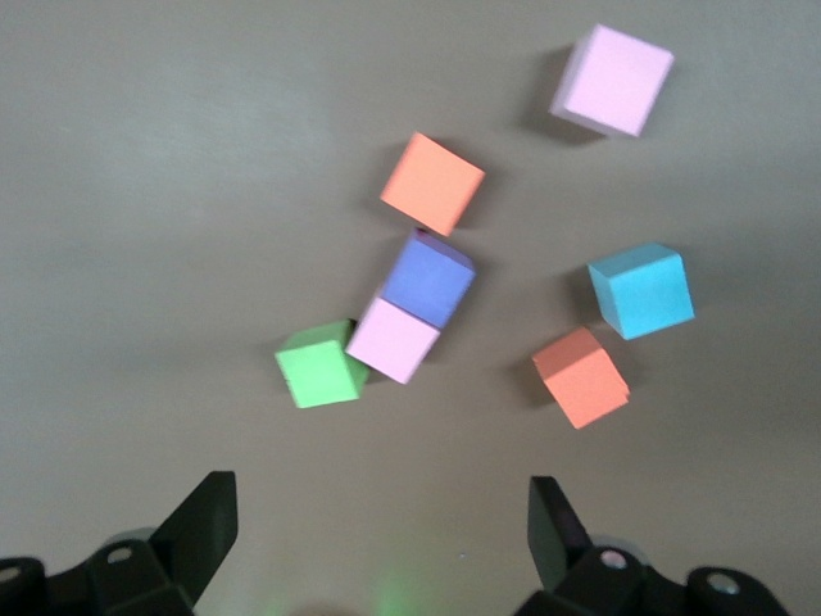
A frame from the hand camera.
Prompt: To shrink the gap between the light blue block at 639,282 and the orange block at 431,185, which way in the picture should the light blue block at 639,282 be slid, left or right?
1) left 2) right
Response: 1

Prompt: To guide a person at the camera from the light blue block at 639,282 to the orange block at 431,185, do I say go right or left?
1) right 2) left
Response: 2

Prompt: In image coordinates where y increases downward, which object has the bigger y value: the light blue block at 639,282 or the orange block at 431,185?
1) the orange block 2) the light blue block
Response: 2

